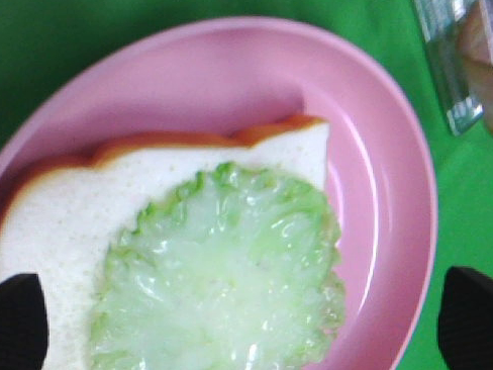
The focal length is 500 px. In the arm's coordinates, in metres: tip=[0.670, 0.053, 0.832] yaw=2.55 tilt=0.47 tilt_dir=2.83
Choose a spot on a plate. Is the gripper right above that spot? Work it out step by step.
Plate: pixel (222, 75)
Where the gripper would land: (157, 221)
Gap right in the image ≈ 0.031 m
Gap up in the image ≈ 0.051 m
Image right, in the arm's axes = (cos(yaw), sin(yaw)) = (cos(2.55), sin(2.55)) = (-0.830, 0.558)
Image up, in the arm's axes = (-sin(yaw), cos(yaw)) = (-0.558, -0.830)
Move = gap right × image right + gap up × image up = 0.031 × (-0.830, 0.558) + 0.051 × (-0.558, -0.830) = (-0.054, -0.025) m
New position = tip + move = (0.670, 0.053) + (-0.054, -0.025) = (0.616, 0.028) m
Length of the move = √((-0.054)² + (-0.025)²) = 0.060 m
Lined up (within 0.02 m)? 0.060 ≥ 0.02, so no
